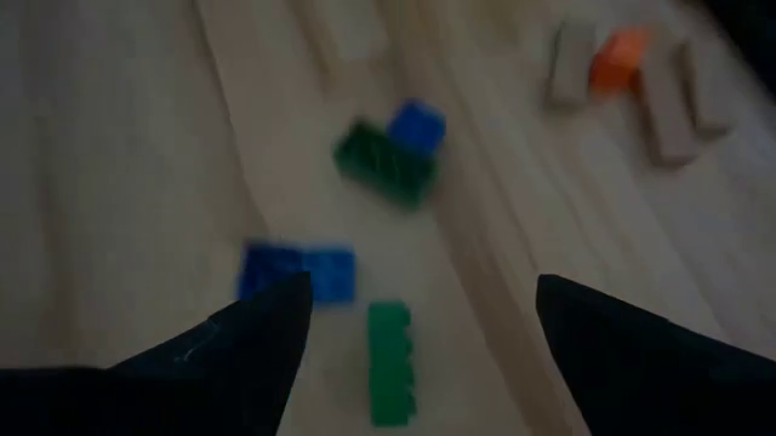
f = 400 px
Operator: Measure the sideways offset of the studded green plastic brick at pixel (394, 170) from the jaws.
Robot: 0.9 centimetres to the left
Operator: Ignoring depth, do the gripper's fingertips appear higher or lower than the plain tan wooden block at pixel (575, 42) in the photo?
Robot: lower
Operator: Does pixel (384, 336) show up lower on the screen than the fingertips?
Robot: yes
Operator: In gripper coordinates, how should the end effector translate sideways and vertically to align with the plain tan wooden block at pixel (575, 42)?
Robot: 12.7 centimetres to the right, 7.7 centimetres up
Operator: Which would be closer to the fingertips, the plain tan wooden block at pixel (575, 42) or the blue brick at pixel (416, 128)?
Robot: the blue brick
